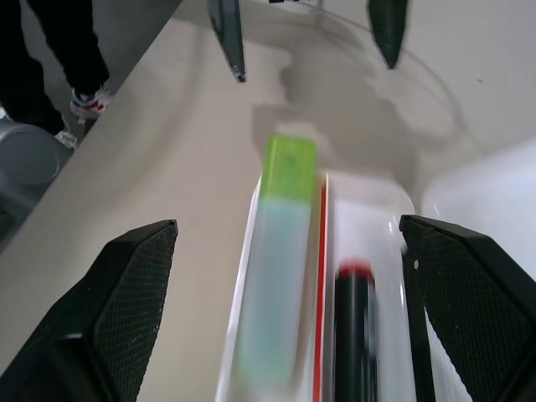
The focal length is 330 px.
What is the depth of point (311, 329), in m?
0.17
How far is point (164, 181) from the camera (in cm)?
20.4
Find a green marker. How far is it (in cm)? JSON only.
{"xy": [266, 345], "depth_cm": 15.0}
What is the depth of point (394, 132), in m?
0.25
